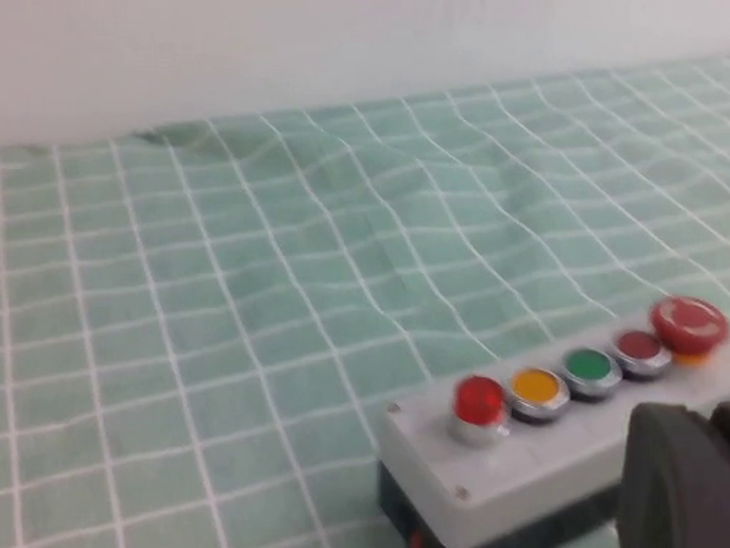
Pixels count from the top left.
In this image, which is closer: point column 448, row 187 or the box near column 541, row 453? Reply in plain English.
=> Going with the box near column 541, row 453.
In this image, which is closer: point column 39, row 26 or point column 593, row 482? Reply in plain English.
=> Going with point column 593, row 482.
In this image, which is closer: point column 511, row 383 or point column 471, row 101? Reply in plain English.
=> Going with point column 511, row 383.
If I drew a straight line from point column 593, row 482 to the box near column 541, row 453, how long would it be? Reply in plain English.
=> Best guess: 4 cm.
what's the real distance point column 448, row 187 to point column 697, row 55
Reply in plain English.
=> Roughly 41 cm in a straight line.
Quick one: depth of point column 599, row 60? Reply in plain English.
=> The depth is 92 cm.
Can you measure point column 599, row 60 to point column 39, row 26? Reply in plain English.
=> approx 55 cm
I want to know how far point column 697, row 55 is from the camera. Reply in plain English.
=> Approximately 96 cm.
